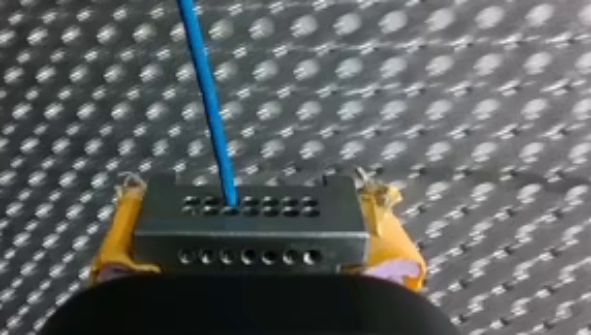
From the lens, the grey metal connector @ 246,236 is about 4.3 inches away.
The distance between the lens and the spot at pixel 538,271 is 11.9 inches.
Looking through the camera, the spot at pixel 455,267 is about 12.2 inches away.
